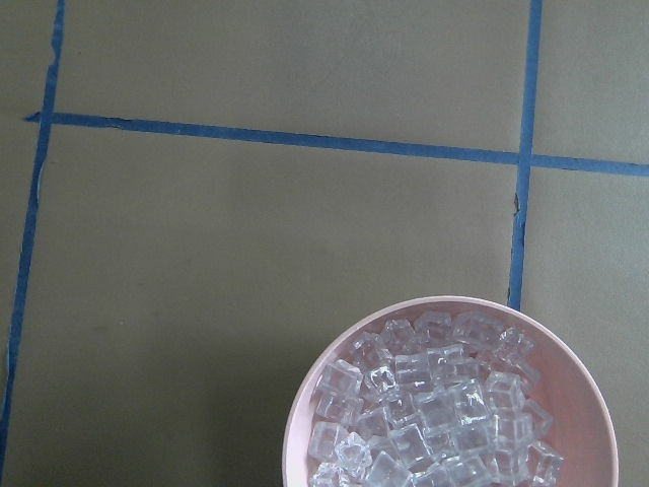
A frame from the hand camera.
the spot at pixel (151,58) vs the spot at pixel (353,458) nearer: The spot at pixel (353,458).
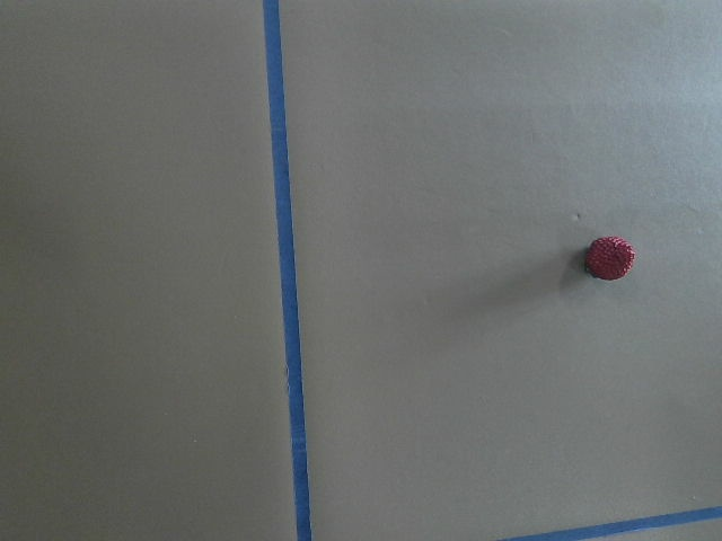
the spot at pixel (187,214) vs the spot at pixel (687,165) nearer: The spot at pixel (187,214).
